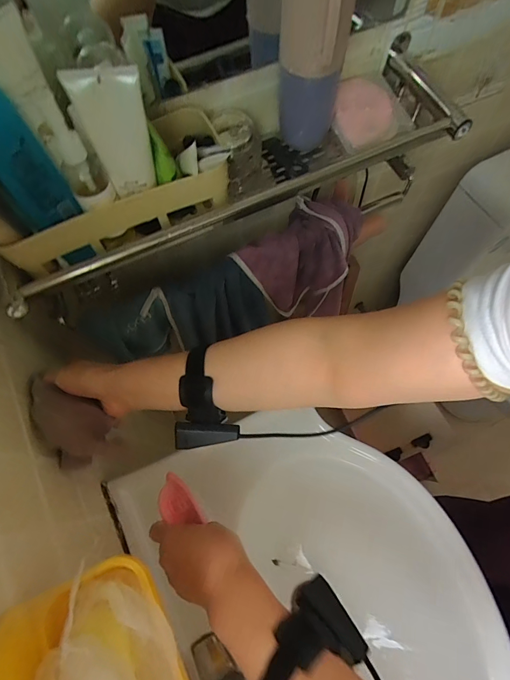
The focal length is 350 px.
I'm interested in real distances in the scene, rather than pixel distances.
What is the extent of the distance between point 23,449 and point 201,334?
30.4 centimetres

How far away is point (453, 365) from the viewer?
23.4 cm

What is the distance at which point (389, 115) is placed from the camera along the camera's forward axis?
1.517 feet

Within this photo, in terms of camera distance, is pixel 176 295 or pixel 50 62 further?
pixel 176 295

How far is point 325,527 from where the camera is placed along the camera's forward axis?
0.517m

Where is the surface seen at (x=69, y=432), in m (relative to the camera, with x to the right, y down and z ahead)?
(-0.204, 0.103, 0.378)

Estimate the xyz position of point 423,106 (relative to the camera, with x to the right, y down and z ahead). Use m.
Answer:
(0.219, -0.301, 0.472)

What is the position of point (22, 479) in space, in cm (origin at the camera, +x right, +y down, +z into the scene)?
(-22.5, 13.6, 32.9)

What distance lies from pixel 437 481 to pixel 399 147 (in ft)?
3.267

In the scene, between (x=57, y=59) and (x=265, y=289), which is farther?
(x=265, y=289)

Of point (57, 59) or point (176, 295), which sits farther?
point (176, 295)

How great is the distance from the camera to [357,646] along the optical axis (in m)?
0.276

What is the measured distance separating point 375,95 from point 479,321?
0.382 meters

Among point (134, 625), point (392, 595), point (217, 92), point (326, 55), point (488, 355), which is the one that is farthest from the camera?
point (392, 595)

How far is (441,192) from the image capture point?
0.828 m

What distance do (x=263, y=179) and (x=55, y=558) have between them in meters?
0.497

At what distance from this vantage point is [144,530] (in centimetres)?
46.6

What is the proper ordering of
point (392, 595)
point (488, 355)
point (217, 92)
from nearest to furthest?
1. point (488, 355)
2. point (217, 92)
3. point (392, 595)

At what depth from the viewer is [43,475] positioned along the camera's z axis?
0.363 m

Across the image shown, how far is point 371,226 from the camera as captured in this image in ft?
2.290

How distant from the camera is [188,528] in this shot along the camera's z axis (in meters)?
0.354

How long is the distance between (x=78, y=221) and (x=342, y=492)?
50.1cm

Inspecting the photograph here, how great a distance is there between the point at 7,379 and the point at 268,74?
1.541ft
